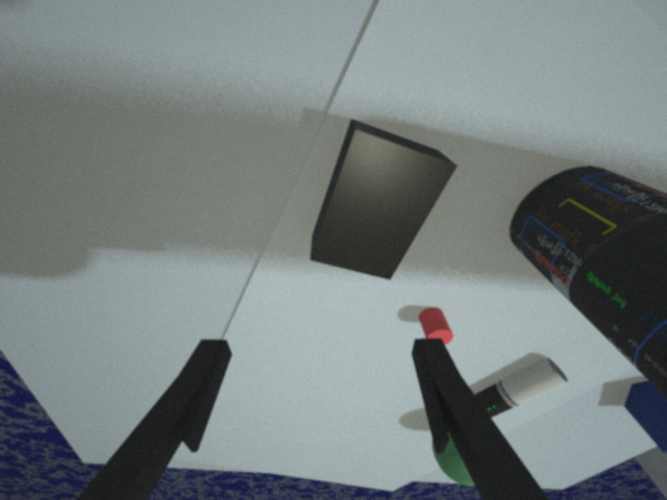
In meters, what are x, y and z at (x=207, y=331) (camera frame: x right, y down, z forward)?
(-0.093, 0.061, 0.203)

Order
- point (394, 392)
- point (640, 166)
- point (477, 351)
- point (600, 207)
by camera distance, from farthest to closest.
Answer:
point (394, 392) → point (477, 351) → point (640, 166) → point (600, 207)

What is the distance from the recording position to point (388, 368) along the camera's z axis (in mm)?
231

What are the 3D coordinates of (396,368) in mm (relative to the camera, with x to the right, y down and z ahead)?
(53, 100, 232)

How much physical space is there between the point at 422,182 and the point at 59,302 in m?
0.239

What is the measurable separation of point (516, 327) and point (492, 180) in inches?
5.01

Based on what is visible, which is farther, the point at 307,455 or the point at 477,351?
the point at 307,455

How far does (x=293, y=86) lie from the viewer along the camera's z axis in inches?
4.53

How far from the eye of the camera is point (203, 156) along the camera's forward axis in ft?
0.428

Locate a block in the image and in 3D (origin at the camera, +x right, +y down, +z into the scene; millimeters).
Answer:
(377, 200), at (19, -21, 118)

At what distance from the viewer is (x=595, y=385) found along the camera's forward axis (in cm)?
25.5

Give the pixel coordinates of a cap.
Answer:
(436, 324)

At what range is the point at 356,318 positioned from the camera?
0.639 feet

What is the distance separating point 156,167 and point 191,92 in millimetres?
41

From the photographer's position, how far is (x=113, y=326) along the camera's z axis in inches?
7.78

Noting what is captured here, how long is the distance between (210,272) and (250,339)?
0.213 ft

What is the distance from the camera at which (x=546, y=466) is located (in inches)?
14.98

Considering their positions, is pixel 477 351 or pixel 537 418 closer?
pixel 477 351

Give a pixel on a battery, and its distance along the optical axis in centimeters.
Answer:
(521, 386), 22.5 centimeters

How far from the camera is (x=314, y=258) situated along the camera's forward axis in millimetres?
135
